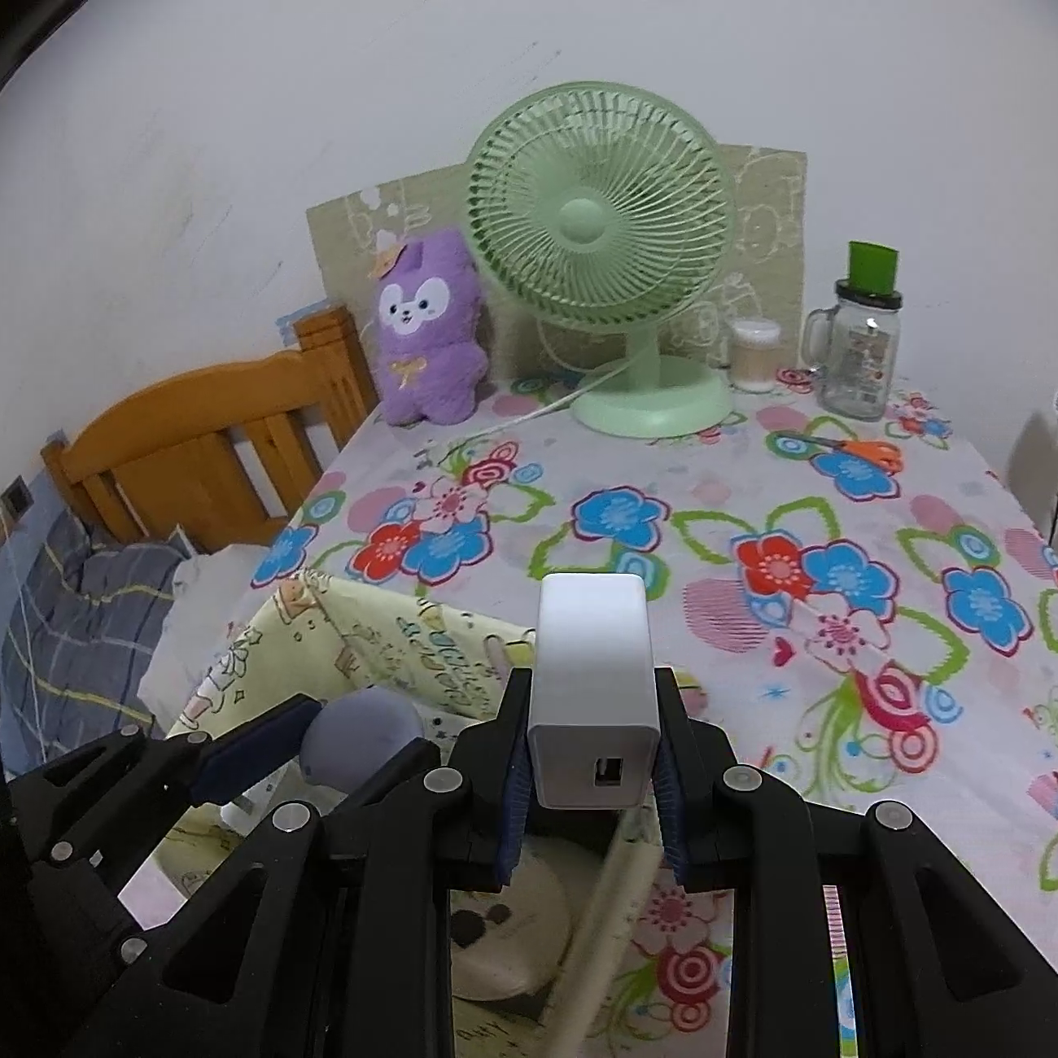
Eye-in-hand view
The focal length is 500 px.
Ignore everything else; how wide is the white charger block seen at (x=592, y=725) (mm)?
25 millimeters

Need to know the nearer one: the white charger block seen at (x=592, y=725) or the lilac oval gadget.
the white charger block

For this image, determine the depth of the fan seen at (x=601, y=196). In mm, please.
282 millimeters

